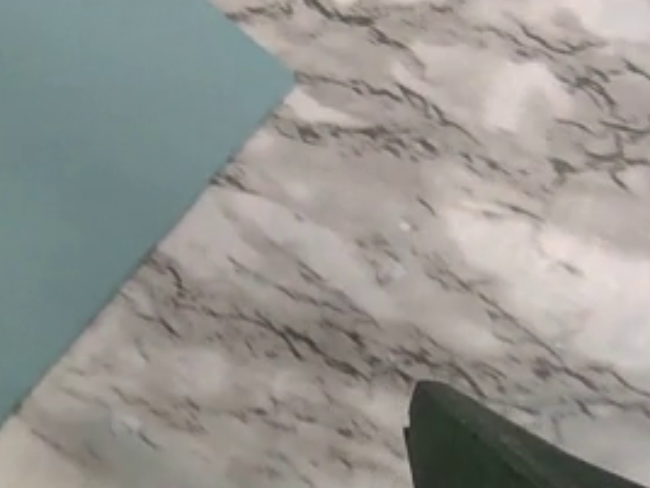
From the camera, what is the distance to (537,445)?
4.67 inches

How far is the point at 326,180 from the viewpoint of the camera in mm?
213

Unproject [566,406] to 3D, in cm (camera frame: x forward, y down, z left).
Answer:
(21.8, 3.6, -5.2)

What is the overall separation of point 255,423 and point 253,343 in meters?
0.018

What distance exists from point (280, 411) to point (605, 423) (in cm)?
7.1

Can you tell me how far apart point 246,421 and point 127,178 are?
61mm

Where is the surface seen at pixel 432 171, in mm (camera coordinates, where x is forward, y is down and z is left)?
(214, -16, -23)

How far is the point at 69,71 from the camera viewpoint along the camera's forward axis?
20.9cm

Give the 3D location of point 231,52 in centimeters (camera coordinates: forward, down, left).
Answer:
(21.1, -4.2, 2.1)

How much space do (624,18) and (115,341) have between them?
130mm

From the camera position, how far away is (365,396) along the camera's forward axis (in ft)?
0.706

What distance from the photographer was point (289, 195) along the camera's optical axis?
21.3 centimetres

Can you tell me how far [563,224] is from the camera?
21.6 cm

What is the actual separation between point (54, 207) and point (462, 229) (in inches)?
3.56

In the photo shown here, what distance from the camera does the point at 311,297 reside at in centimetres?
21.4

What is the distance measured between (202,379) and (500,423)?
3.90 inches

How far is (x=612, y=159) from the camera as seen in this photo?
21.6cm

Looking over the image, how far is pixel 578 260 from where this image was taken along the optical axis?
21.7 centimetres
